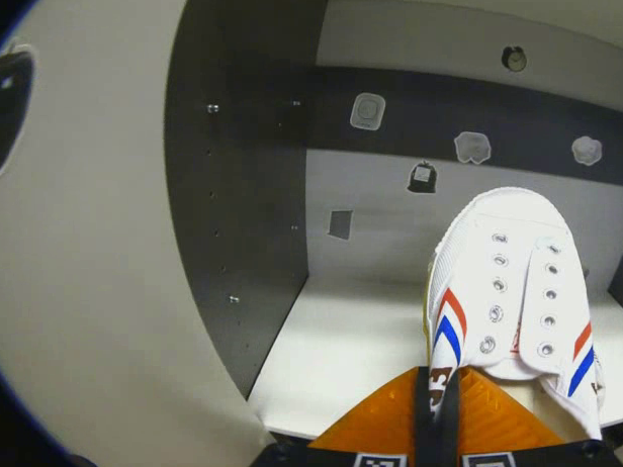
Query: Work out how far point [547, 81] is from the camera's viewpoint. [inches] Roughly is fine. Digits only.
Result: 9
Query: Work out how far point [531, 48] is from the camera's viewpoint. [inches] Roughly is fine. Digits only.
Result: 8
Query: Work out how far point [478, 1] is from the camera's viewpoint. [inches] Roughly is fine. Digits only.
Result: 7
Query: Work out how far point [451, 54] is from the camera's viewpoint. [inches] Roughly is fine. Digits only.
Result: 10
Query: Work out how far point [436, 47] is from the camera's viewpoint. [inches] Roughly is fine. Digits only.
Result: 10
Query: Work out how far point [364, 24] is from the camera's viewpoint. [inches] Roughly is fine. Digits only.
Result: 10
